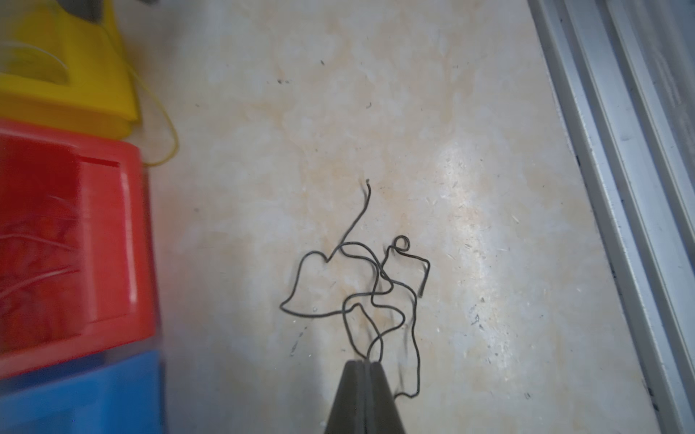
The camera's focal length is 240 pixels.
Q1. Would tapping the yellow bin located at (66, 88) from the left move it closer to the middle of the image?
A1. Yes

Q2. Cropping away the half of the image without the part of the blue bin located at (107, 400), which half would be kept, right or left?
A2. Left

